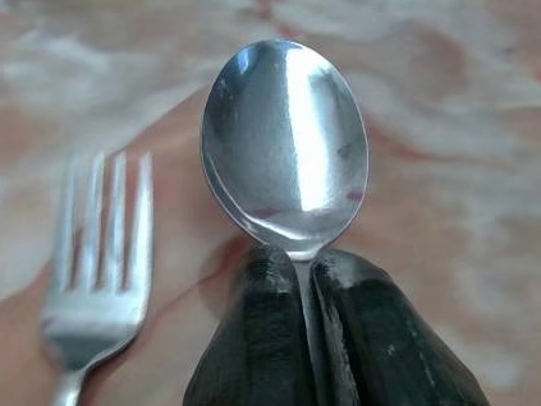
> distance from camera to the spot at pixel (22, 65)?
0.192 metres
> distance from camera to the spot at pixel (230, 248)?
0.135 metres
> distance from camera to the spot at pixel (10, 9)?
0.222 metres
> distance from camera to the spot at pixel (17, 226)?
0.135 metres
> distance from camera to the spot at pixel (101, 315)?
0.115 metres
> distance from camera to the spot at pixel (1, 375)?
0.105 metres
